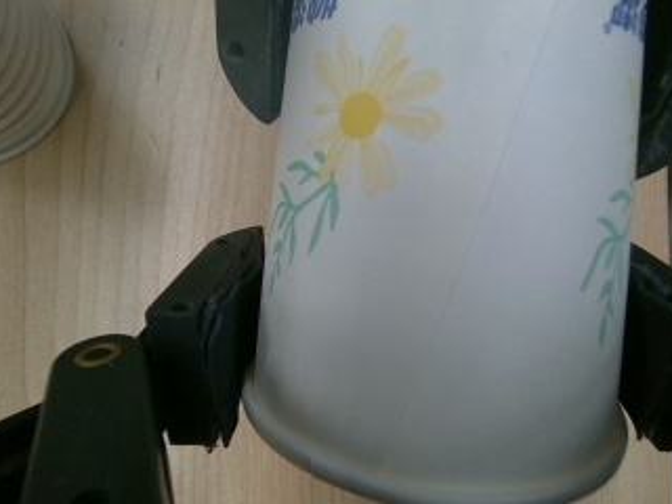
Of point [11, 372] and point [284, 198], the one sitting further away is point [11, 372].
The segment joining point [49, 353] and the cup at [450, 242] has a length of 0.160 m.
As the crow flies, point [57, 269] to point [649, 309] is 0.174 m.
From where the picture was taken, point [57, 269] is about 0.164 m away.
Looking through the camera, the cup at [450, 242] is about 0.051 m away.
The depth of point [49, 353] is 0.161 m.
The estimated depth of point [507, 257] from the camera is 0.052 m.
